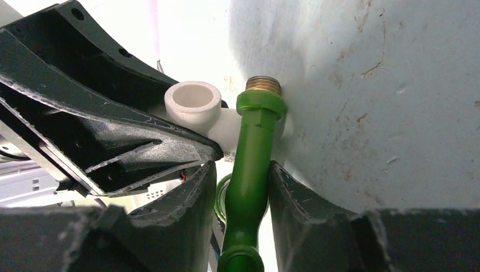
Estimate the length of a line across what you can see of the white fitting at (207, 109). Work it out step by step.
Real size ~ 2.8 cm
Opposite edges: (195, 131), (218, 91)
Size in pixels = sqrt((218 - 195)**2 + (131 - 91)**2) = 46 px
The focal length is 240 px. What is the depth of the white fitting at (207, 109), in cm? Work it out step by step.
Distance from the camera = focal length * real size / size in pixels = 240 * 2.8 / 46 = 14.6 cm
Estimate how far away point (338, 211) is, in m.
0.075
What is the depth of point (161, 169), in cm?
15.5
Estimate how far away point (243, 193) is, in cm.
12.1
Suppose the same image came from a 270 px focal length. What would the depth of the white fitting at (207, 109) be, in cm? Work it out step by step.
Distance from the camera = focal length * real size / size in pixels = 270 * 2.8 / 46 = 16.4 cm
